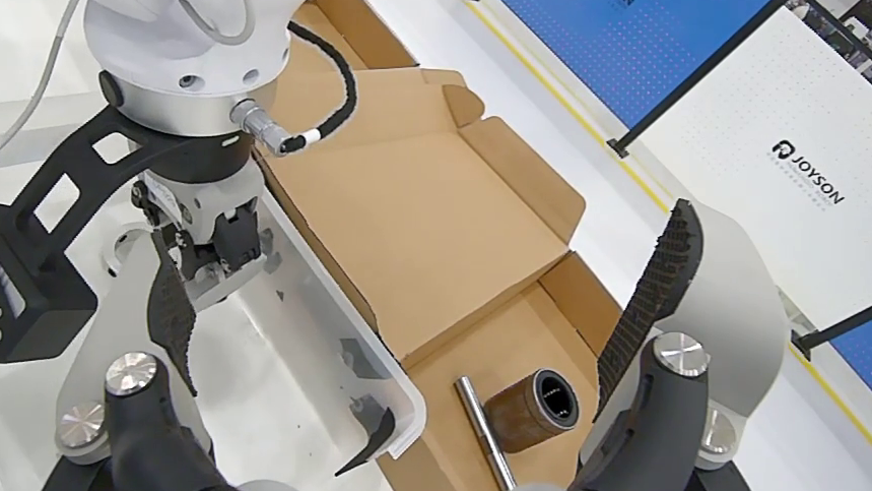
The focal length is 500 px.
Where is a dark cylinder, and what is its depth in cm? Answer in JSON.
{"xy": [541, 408], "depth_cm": 38.3}
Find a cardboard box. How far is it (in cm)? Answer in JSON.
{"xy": [428, 210], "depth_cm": 48.8}
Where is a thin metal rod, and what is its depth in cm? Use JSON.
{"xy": [465, 389], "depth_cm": 43.2}
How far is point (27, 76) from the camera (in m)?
0.42
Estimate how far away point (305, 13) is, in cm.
69.5
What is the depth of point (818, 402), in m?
2.12
